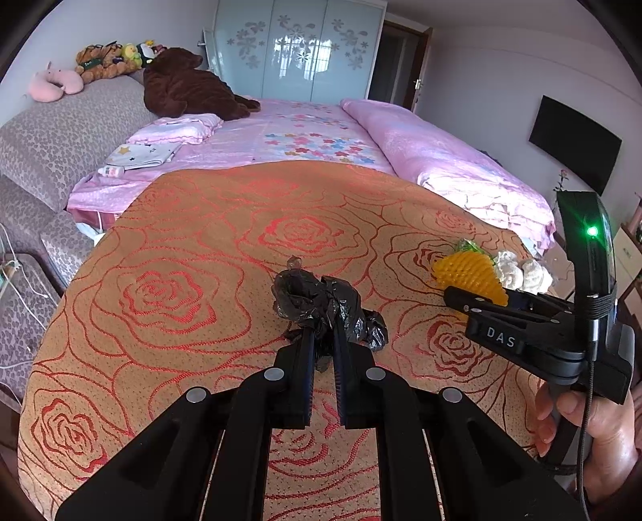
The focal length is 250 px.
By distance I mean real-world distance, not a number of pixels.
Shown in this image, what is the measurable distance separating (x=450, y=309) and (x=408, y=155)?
2.132 feet

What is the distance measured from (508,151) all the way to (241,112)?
243.4 cm

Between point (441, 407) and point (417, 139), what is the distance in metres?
0.901

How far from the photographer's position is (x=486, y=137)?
2037 millimetres

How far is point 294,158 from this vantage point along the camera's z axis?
0.738 metres

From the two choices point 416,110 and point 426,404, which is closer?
point 426,404

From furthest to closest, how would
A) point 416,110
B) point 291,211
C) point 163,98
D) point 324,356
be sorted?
1. point 416,110
2. point 163,98
3. point 291,211
4. point 324,356

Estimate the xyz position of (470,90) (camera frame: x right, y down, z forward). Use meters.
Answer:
(1.856, -2.195, 2.055)

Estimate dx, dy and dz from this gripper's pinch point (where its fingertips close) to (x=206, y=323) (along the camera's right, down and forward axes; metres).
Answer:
(-0.076, 0.003, 0.019)

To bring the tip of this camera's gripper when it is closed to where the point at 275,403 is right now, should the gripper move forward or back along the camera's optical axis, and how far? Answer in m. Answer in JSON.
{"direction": "back", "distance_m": 0.064}

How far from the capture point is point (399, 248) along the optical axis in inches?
9.65

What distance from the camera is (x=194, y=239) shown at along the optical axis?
0.204 metres

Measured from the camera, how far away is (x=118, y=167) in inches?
22.49

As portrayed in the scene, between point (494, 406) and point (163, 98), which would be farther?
point (163, 98)

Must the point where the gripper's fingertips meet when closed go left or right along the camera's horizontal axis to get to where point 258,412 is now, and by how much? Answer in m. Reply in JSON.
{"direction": "left", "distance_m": 0.017}

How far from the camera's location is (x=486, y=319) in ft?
0.393

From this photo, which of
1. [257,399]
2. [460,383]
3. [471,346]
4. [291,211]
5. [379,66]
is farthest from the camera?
[379,66]

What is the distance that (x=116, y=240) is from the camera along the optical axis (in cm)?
18.0

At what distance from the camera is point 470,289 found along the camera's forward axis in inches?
7.09

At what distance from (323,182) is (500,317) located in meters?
0.279

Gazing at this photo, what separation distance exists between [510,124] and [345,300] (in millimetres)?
2824

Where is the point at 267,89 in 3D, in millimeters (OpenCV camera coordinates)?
(-727, -2420, 2686)

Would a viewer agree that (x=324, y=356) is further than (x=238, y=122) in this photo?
No

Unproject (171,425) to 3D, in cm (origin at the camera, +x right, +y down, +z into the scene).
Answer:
(-4.1, 4.4, 4.9)

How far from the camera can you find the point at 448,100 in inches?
99.52

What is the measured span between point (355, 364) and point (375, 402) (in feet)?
0.058

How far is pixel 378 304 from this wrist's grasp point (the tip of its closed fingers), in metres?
0.073
